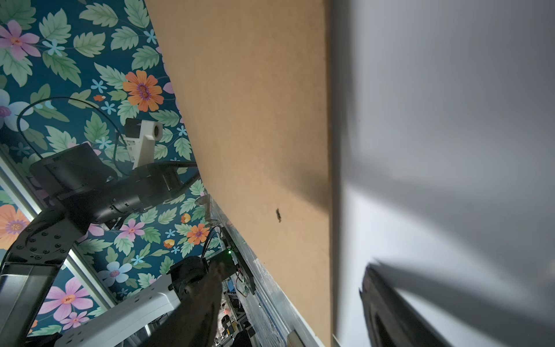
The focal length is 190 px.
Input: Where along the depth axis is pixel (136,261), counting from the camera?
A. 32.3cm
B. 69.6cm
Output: B
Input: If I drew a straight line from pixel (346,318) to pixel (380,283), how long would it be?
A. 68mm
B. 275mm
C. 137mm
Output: A
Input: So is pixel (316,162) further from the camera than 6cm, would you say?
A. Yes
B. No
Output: A
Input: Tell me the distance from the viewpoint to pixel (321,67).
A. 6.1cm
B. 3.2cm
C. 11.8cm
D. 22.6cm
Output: A
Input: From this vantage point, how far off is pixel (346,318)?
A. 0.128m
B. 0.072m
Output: A
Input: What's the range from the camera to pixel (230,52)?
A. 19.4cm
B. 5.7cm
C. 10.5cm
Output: C
